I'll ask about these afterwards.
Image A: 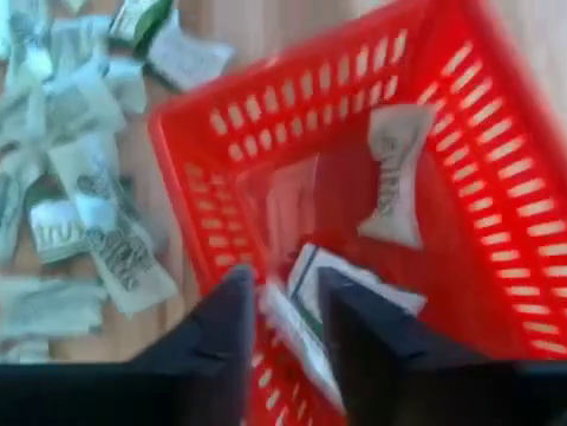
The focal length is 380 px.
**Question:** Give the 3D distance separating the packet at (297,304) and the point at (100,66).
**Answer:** Going straight from the packet at (297,304) to the point at (100,66) covers 142 mm.

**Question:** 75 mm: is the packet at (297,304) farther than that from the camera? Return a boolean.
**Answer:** True

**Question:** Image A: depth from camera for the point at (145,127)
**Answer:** Judging by eye, the point at (145,127) is 186 mm from the camera.

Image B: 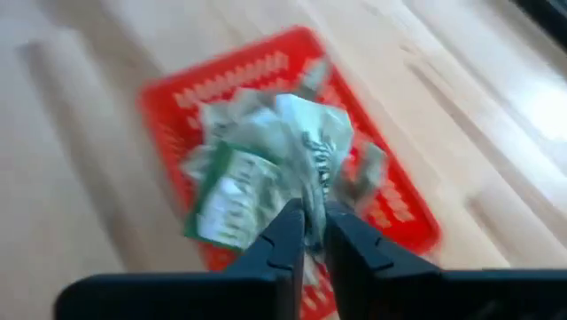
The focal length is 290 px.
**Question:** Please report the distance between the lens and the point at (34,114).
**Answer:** The depth of the point at (34,114) is 215 mm.

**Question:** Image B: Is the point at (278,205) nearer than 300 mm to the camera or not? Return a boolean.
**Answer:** True

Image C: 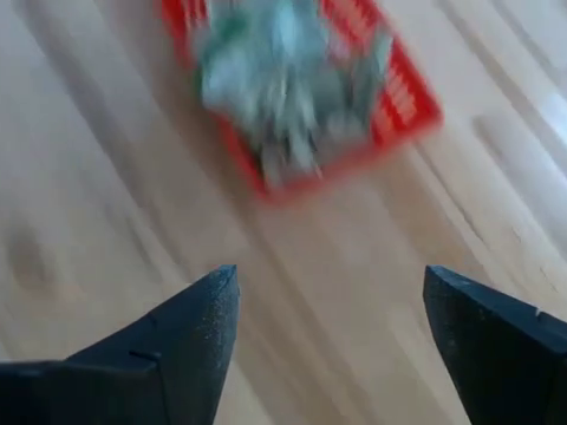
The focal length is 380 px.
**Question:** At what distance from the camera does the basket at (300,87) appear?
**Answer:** In camera coordinates, the basket at (300,87) has a depth of 215 mm.

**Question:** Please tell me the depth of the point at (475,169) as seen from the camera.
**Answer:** Judging by eye, the point at (475,169) is 264 mm from the camera.

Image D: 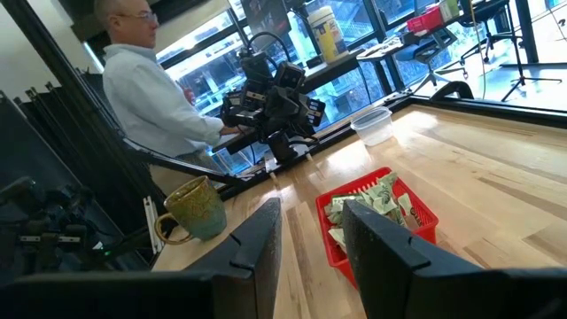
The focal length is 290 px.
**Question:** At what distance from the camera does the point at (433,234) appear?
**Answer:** Looking through the camera, the point at (433,234) is about 275 mm away.

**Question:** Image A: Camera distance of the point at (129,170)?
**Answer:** The distance from the camera to the point at (129,170) is 184 mm.

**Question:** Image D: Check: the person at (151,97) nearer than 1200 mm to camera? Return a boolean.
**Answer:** True

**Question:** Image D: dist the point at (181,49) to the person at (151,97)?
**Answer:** The distance of the point at (181,49) from the person at (151,97) is about 2103 mm.

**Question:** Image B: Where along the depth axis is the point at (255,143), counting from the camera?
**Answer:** The camera is separated from the point at (255,143) by 151 mm.

